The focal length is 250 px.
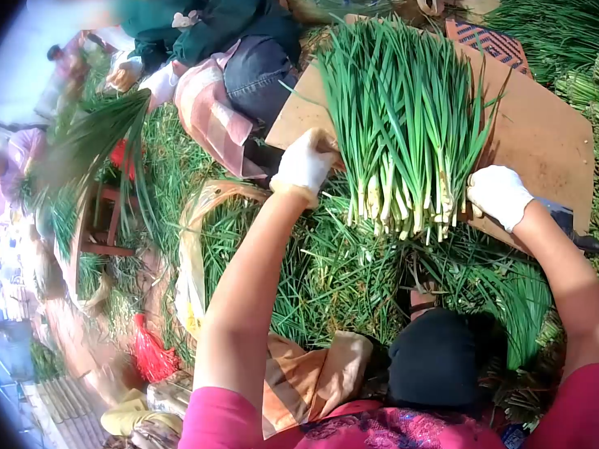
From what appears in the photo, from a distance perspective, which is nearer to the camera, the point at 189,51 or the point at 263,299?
the point at 263,299

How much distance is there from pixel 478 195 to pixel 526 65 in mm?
595

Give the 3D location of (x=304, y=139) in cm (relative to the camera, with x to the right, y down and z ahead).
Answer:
(0.4, -12.4, 35.3)

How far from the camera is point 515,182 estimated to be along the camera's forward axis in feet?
0.804

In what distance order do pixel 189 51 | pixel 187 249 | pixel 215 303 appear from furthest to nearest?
1. pixel 187 249
2. pixel 189 51
3. pixel 215 303

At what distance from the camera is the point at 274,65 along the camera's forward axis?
0.469 meters

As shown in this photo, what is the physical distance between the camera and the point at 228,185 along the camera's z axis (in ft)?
2.492

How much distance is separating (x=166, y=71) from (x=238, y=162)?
30.2 cm

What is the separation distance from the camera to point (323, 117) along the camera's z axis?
428mm

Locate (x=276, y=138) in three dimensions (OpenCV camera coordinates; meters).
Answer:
(-0.046, -0.160, 0.450)

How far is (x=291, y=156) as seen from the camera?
36.0 cm

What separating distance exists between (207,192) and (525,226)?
0.810 meters

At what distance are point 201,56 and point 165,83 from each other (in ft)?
0.342

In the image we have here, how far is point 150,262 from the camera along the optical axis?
1.073 meters

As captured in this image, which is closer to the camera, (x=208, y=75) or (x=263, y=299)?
(x=263, y=299)

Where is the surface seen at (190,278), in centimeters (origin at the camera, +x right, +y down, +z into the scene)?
(-37.3, 17.8, 77.5)

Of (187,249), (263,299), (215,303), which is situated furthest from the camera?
(187,249)

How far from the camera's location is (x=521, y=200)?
0.725ft

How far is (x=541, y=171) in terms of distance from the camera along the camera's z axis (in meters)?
0.292

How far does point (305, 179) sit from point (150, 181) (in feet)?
3.164

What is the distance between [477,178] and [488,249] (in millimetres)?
356

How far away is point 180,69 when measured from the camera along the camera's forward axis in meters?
0.454
